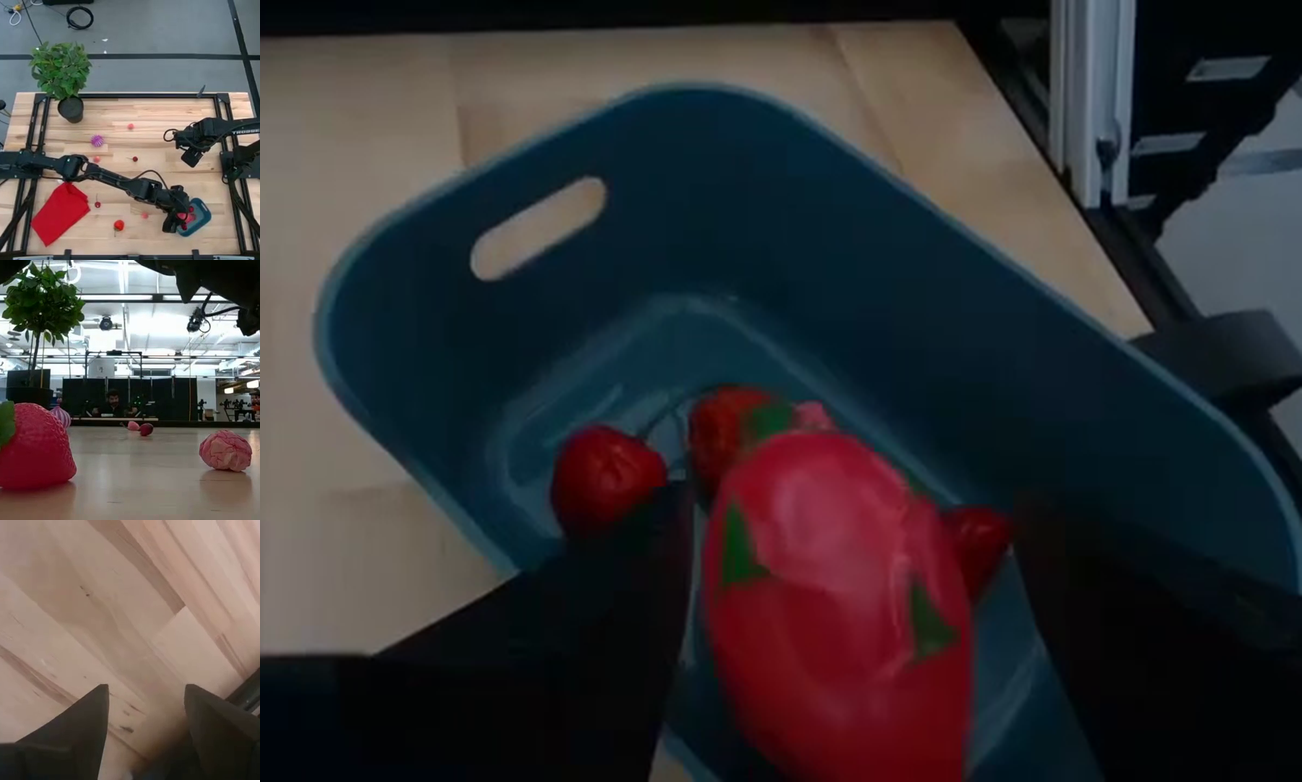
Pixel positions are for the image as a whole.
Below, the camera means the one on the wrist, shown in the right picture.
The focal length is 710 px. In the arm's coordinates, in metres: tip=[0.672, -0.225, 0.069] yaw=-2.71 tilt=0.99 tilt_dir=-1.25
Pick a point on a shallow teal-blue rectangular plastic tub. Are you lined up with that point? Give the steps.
Shallow teal-blue rectangular plastic tub: pixel (812, 283)
Where the gripper would land if lowered vertically: (796, 634)
Gap right in the picture ≈ -0.001 m
Gap up in the picture ≈ 0.075 m
Picture right, in the arm's axes = (cos(yaw), sin(yaw)) = (cos(-2.71), sin(-2.71)) = (-0.908, -0.418)
Picture up, in the arm's axes = (-sin(yaw), cos(yaw)) = (0.418, -0.908)
Move = gap right * picture right + gap up * picture up = -0.001 * (-0.908, -0.418) + 0.075 * (0.418, -0.908) = (0.032, -0.068) m
New position = tip + move = (0.672, -0.225) + (0.032, -0.068) = (0.704, -0.293) m
Distance to move = sqrt(0.032^2 + (-0.068)^2) = 0.075 m
Lined up (within 0.02 m)? 0.075 >= 0.02, so no
